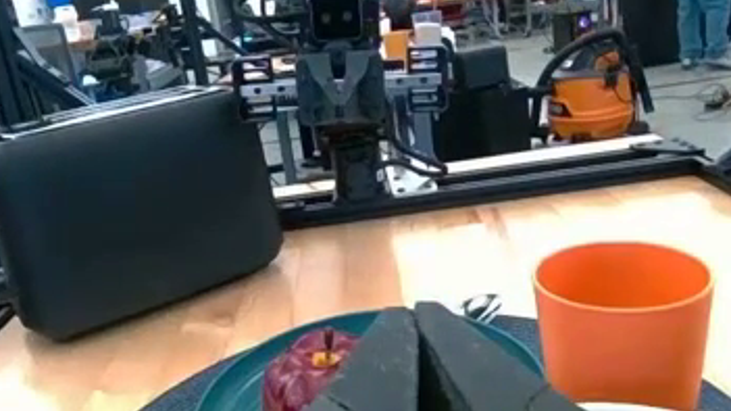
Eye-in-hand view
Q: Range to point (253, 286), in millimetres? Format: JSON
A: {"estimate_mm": 628}
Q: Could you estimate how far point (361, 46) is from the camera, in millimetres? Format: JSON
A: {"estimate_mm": 578}
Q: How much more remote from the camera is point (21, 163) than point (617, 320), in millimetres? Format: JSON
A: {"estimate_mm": 221}
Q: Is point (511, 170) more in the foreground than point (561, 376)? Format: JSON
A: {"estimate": false}
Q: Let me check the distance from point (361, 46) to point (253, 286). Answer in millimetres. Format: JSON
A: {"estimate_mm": 239}
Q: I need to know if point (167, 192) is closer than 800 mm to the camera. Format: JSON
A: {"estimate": true}
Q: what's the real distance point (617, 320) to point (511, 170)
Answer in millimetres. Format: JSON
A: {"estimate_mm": 530}
